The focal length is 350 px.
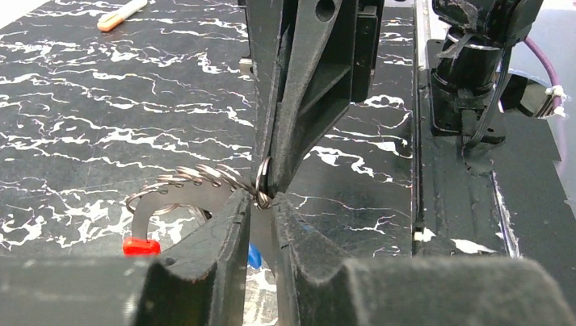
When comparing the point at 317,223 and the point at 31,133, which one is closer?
the point at 317,223

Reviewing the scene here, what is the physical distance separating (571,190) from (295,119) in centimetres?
30.2

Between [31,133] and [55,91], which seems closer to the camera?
[31,133]

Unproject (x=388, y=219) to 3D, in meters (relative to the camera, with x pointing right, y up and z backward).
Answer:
(0.084, -0.047, -0.302)

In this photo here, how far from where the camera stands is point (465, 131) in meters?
0.36

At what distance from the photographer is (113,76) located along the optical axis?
1.522ft

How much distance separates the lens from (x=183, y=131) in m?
0.38

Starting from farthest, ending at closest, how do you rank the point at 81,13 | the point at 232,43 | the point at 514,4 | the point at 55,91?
the point at 81,13
the point at 232,43
the point at 55,91
the point at 514,4

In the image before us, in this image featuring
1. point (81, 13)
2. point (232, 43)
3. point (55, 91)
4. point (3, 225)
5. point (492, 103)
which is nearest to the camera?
point (3, 225)

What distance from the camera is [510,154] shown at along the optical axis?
0.35m

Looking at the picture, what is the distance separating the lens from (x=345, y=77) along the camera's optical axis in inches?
7.19

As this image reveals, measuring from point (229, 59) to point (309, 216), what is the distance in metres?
0.29

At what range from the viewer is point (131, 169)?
1.124 feet

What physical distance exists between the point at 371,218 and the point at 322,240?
0.22 meters

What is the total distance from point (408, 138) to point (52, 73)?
0.49m

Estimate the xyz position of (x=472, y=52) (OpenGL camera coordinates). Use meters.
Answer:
(0.197, 0.117, -0.380)

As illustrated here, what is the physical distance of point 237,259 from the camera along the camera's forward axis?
96mm

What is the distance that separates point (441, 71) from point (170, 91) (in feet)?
1.08

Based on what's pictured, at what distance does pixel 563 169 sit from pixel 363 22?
0.935ft

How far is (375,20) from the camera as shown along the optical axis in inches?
6.62

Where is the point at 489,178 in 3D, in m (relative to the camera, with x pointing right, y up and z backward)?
(0.186, -0.015, -0.334)

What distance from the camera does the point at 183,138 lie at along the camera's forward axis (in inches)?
14.75

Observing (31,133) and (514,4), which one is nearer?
(514,4)
